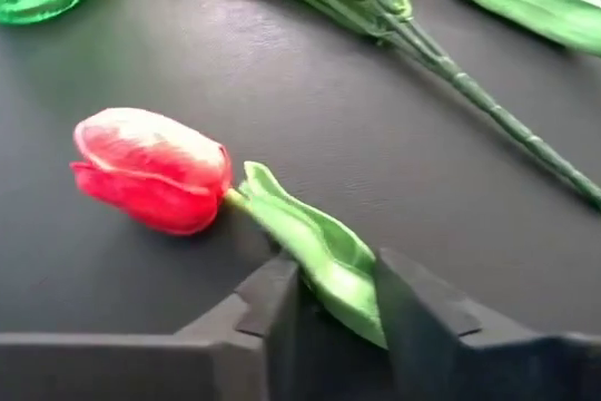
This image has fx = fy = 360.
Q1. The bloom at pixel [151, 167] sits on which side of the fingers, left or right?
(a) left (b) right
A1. a

